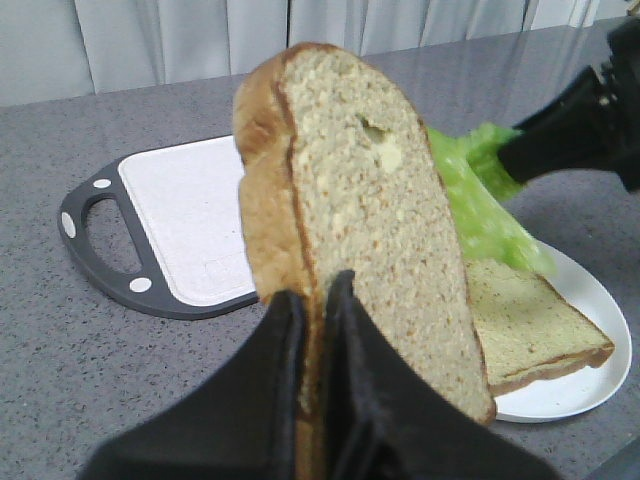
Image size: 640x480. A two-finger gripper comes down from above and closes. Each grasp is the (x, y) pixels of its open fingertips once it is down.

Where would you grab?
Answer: [[48, 240], [100, 227]]

